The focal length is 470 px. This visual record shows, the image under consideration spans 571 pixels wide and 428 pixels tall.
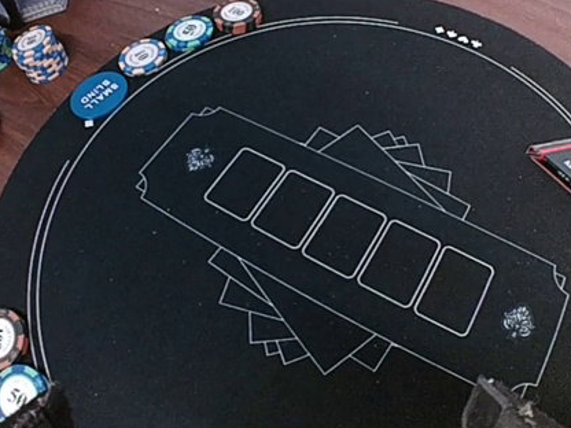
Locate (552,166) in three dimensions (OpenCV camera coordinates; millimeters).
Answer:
(178, -28, 275)

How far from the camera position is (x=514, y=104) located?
1.007 feet

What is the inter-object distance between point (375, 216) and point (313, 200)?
0.04 metres

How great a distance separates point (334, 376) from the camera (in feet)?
0.76

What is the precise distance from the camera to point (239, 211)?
0.28 m

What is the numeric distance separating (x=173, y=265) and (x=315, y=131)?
127mm

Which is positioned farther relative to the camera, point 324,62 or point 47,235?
point 324,62

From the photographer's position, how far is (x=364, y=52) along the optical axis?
34.0 centimetres

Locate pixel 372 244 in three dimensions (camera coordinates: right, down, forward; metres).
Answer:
(0.050, 0.018, 0.265)

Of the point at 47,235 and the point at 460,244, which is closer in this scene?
the point at 460,244

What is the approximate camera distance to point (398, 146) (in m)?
0.30

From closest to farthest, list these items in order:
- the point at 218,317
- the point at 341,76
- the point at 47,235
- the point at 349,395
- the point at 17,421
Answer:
the point at 17,421
the point at 349,395
the point at 218,317
the point at 47,235
the point at 341,76

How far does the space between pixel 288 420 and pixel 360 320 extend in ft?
0.21

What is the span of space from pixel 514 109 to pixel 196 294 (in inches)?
9.90

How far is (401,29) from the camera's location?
1.155 ft

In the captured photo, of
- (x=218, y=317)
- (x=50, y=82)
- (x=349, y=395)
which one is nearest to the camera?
(x=349, y=395)

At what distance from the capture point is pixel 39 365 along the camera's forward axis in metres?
0.24

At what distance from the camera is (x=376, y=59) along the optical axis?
33.5 centimetres

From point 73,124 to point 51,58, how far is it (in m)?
0.08

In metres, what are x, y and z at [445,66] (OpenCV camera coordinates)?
(0.123, -0.110, 0.328)

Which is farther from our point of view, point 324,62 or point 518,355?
point 324,62

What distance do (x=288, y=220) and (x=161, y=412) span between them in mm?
131

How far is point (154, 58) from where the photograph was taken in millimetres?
344
